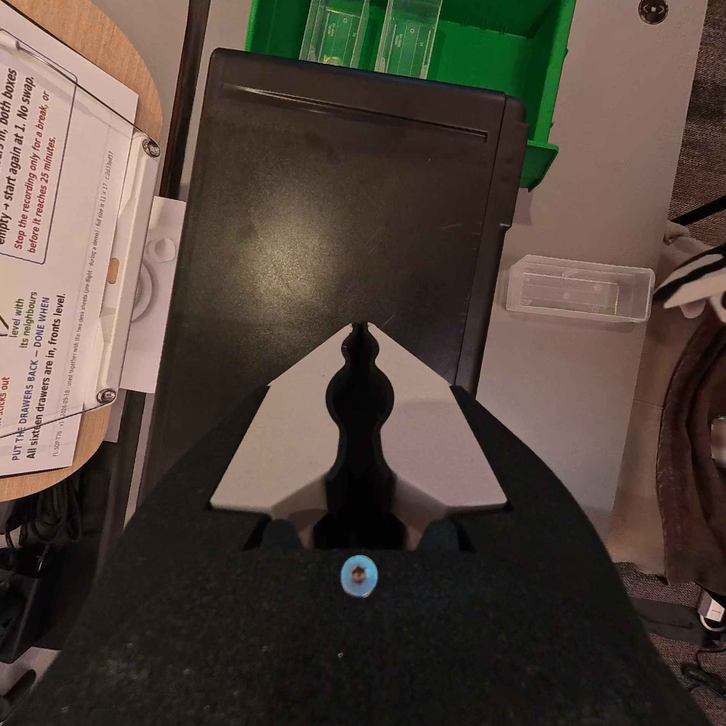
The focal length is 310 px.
Could you estimate how much farther the spot at pixel x=639, y=181 is from the camera than the black drawer cabinet near x=339, y=216 in cm? Tell me briefly. Answer: Something like 21.4 centimeters.
distance from camera to the green bin near x=494, y=53 in cm? Tell me briefly. Answer: 35.9 centimeters from the camera.
Which has the larger depth value, the spot at pixel x=513, y=31 or the spot at pixel x=257, y=229? Answer in a sentence. Answer: It would be the spot at pixel x=513, y=31.
depth from camera for the spot at pixel x=249, y=482
Answer in cm. Tell me briefly. Answer: 6.9 centimeters.
